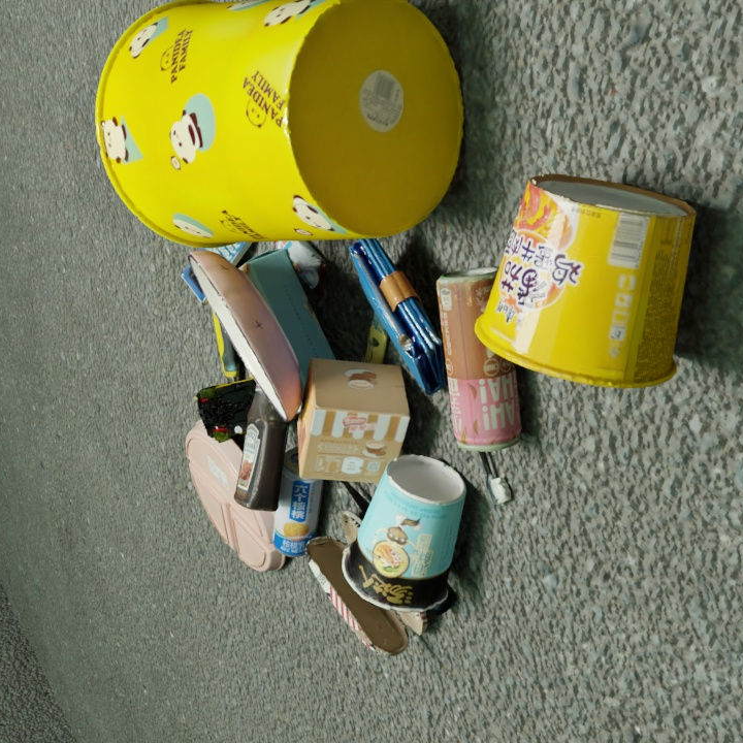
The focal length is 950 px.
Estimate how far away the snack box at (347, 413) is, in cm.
93.0
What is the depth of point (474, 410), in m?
0.85
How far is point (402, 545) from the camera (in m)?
1.00
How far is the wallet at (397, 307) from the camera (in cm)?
86.2
